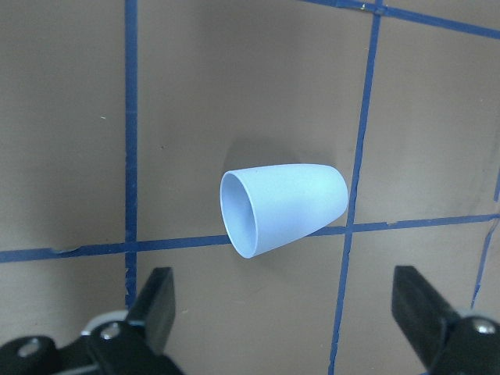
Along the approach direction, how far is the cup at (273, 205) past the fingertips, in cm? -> 14.0
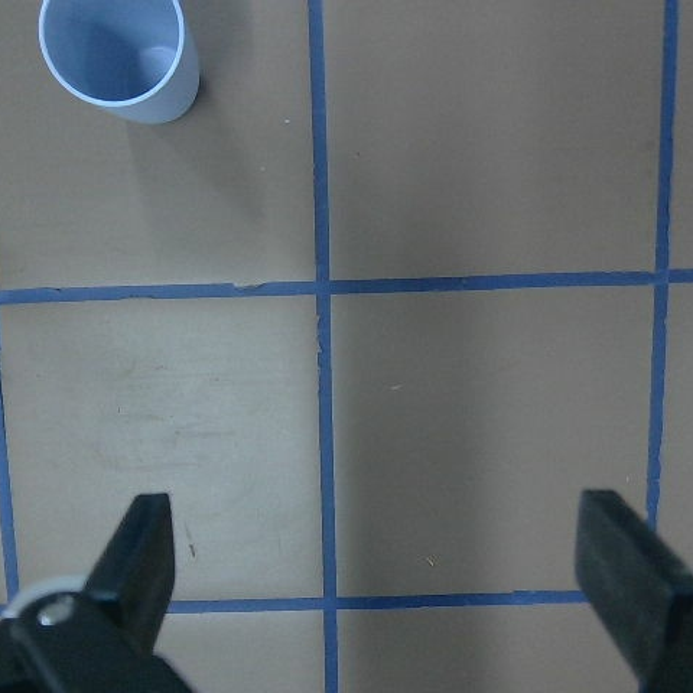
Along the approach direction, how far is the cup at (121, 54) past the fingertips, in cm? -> 33.0
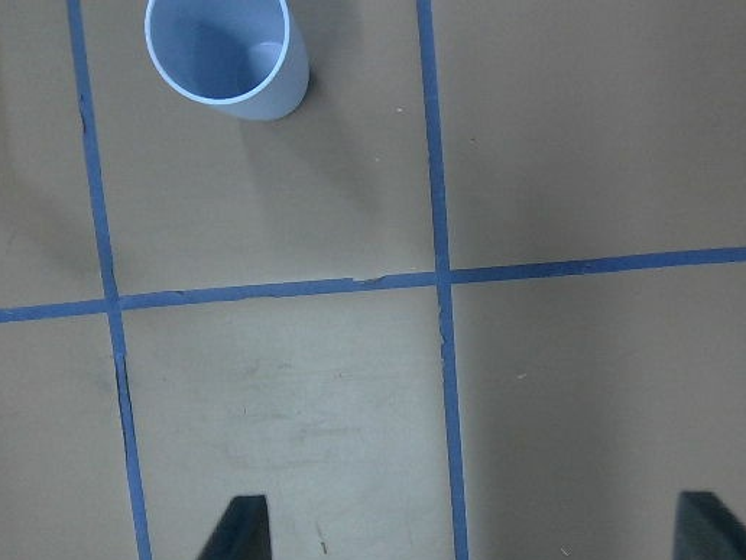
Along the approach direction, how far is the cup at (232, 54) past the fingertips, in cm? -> 32.7
